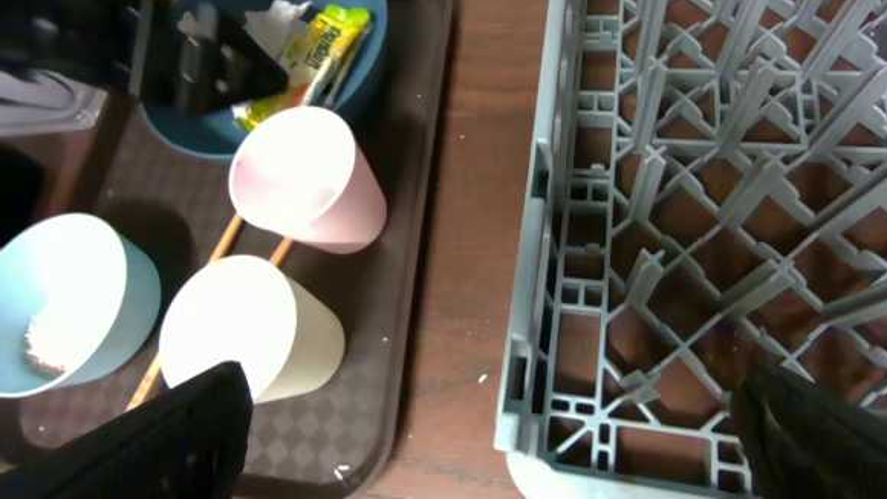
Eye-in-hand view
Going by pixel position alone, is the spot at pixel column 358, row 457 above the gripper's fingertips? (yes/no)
No
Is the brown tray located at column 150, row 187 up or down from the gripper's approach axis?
Down
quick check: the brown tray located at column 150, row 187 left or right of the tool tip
Left
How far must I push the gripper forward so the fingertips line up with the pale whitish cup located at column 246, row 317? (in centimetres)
13.6 cm
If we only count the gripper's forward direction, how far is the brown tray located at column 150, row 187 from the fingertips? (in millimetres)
299 mm
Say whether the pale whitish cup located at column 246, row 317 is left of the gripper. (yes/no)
Yes
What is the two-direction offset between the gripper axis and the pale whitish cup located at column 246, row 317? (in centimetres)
Left 12.2 cm, then down 7.8 cm
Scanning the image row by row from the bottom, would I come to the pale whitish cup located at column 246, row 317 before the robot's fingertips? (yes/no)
No
